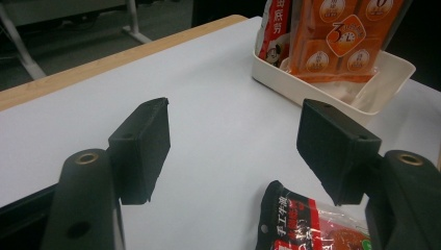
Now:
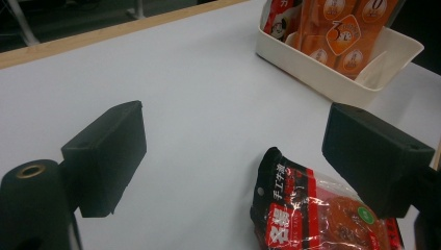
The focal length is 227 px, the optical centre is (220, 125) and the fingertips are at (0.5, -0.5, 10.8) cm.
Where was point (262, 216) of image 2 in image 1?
out of view
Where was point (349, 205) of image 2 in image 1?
[353, 238]
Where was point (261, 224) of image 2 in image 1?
out of view
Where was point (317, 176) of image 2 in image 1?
[319, 207]
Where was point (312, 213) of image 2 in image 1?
[316, 248]
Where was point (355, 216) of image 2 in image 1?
[359, 249]
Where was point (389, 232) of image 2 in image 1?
out of view
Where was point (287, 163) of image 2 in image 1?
[289, 194]
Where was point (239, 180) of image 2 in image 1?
[243, 216]
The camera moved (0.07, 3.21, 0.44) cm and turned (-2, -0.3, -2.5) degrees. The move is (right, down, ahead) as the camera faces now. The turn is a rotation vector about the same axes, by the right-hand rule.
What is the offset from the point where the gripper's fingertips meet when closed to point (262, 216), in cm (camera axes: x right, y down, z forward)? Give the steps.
Match in image 1: out of view, so can't triangulate
Depth by eye: about 21.1 cm
Right of the camera = (x - centre x) * depth / focal length = (262 - 220) * 21.1 / 227 = 3.9 cm
Down from the camera = (y - centre y) * depth / focal length = (216 - 125) * 21.1 / 227 = 8.5 cm
From the fingertips = (right, down, depth) - fingertips = (3.9, 8.5, 21.1) - (0.5, -0.5, 10.8) = (3.4, 9.0, 10.3) cm
If I closed now, would that point be between the fingertips? no
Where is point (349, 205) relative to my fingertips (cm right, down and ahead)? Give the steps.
Match in image 1: (353, 238)
Lens distortion: small
Corrected for the turn = (353, 238) rotated by (2, 0.3, 2.5) degrees = (348, 234)
Parallax in y = 234 - 205 = 29 px
Pixels from centre = 234 - 125 = 109 px
Depth = (focal length * move down - pixels from centre * move ahead) / parallax = (227 * 3.21 - 109 * 0.44) / 29 = (728.67 - 47.96) / 29 = 680.71 / 29 = 23.5 cm
Right of the camera: about 13.6 cm
Down from the camera: about 8.4 cm
From the fingertips = (right, down, depth) - fingertips = (13.6, 8.4, 23.5) - (0.5, -0.5, 10.8) = (13.1, 8.9, 12.7) cm
If I closed now, would that point be between the fingertips? no
